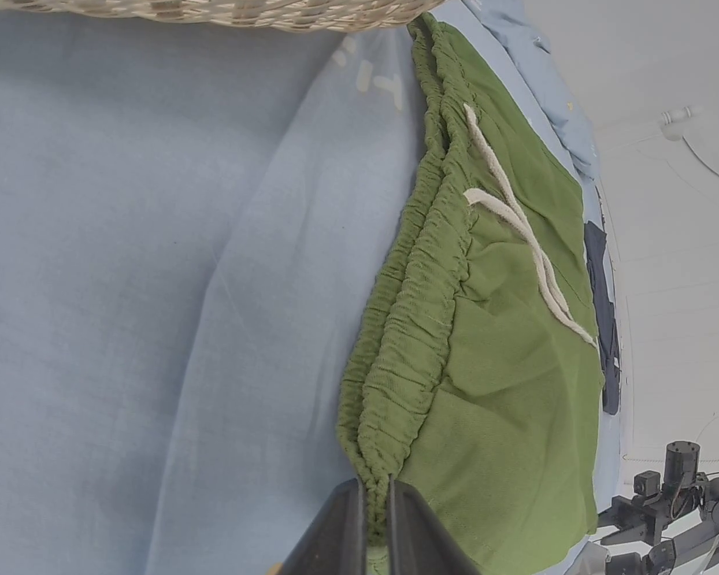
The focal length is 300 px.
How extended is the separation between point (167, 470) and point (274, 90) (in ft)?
0.45

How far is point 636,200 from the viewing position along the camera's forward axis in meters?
0.86

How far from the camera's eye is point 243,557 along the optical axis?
66mm

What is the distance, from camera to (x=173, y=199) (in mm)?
81

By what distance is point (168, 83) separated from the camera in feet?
0.28

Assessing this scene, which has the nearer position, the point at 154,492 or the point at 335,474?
the point at 154,492

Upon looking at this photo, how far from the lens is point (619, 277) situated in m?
0.84

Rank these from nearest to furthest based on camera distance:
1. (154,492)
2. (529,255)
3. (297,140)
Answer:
(154,492), (297,140), (529,255)

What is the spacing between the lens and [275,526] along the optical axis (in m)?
0.08

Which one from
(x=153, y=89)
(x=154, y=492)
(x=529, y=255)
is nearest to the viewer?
(x=154, y=492)

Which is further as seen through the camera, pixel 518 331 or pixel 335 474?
pixel 518 331

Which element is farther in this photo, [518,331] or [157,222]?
[518,331]

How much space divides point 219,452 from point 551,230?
0.824ft

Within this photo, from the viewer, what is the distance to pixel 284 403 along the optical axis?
0.09m

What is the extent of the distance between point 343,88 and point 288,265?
0.10 m

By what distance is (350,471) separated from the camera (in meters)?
0.10

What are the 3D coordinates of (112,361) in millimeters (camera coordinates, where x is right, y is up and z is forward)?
(-63, -17, 62)

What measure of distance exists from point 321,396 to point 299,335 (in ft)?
0.07

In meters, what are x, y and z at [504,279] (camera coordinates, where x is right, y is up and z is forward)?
(0.075, 0.005, 0.146)

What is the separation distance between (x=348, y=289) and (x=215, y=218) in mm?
54

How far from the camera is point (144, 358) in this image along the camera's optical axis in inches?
2.66

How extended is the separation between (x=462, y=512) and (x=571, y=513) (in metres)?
0.10

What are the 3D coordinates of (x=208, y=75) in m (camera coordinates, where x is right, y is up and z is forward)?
(-0.056, 0.080, 0.094)
